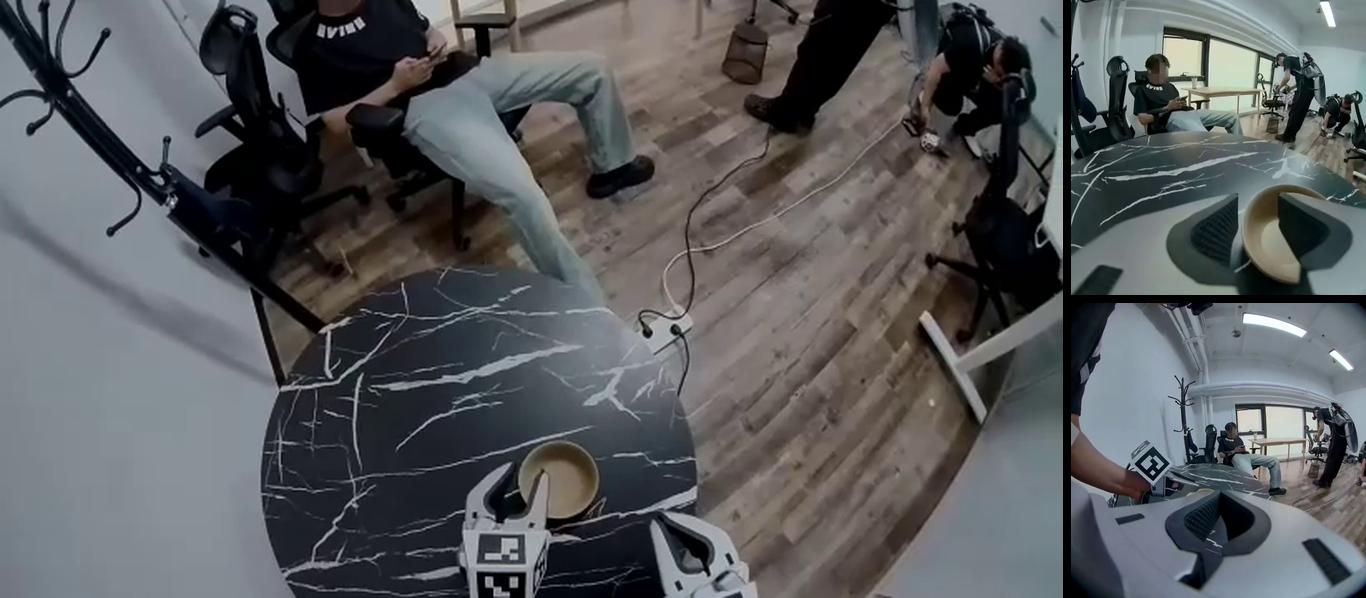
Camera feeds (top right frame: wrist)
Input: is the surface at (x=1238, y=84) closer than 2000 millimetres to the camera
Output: No.
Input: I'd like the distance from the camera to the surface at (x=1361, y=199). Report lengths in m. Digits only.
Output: 0.138
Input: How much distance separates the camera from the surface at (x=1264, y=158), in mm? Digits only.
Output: 304
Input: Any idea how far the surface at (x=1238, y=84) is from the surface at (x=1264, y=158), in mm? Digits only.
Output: 3163
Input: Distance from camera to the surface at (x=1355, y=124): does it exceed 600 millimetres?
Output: Yes.
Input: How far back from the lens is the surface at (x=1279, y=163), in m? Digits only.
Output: 0.281
